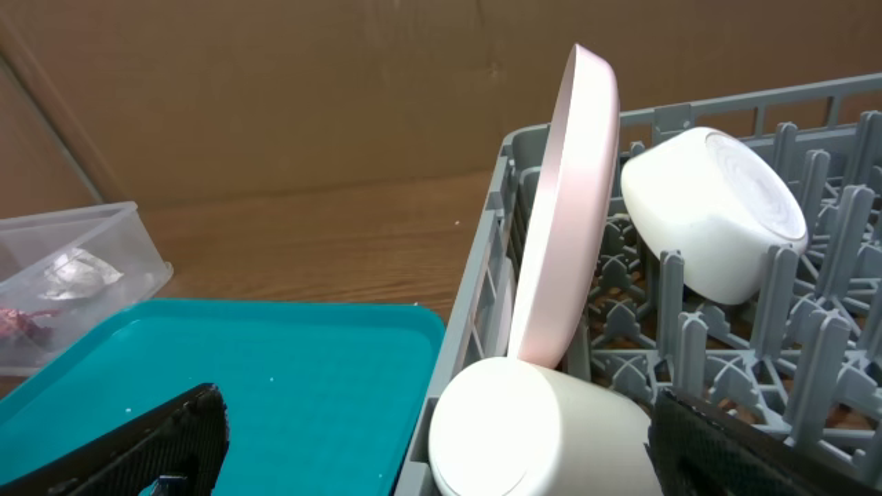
- fingertip-to-cup seen at (531, 427) distance: 7cm.
